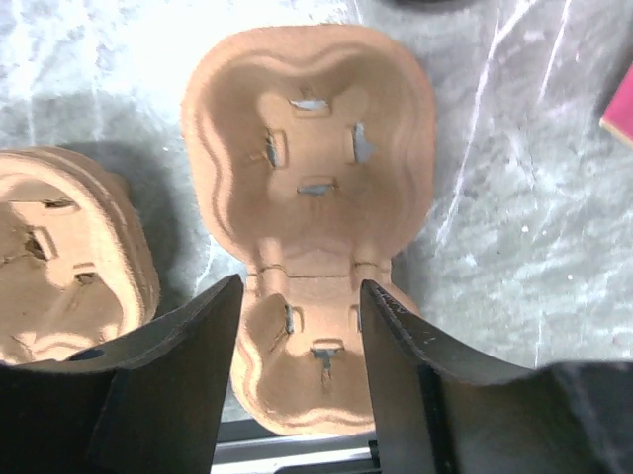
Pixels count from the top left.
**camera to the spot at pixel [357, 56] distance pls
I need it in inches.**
The camera is 6.0 in from the spot at pixel [357, 56].

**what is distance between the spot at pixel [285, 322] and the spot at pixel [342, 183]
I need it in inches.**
It comes to 3.8 in.

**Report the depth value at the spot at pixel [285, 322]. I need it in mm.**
The depth is 246 mm.

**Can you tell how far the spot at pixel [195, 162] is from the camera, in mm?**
Maybe 167 mm.

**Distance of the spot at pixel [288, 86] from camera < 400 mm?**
Yes

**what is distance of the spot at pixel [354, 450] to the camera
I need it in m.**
0.298 m from the camera.

